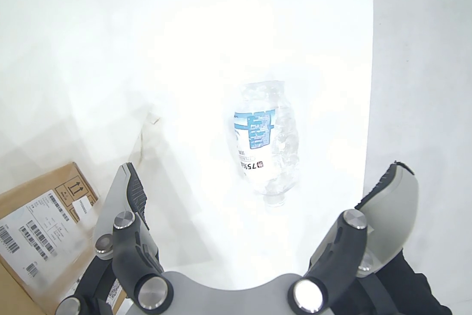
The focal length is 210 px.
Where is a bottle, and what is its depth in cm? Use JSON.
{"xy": [266, 133], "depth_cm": 24.4}
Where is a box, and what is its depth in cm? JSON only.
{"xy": [47, 217], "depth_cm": 26.8}
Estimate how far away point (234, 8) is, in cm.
24.9
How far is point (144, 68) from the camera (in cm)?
28.2
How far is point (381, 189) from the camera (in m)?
0.083
